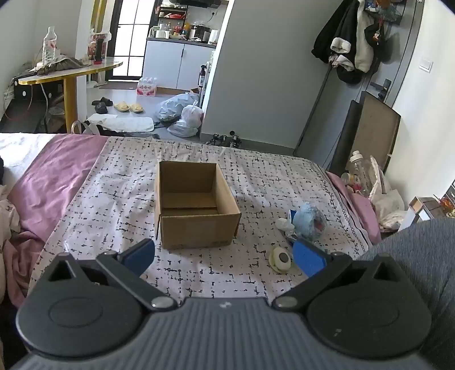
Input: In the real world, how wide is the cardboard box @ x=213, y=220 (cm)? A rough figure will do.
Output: approximately 17 centimeters
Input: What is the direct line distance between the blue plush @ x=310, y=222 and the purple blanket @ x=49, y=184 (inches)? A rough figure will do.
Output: approximately 30 inches
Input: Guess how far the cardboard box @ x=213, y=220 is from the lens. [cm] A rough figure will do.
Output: approximately 40 centimeters
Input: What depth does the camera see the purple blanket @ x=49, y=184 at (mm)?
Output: approximately 480 millimeters
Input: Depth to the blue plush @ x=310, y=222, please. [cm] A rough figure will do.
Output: approximately 51 centimeters
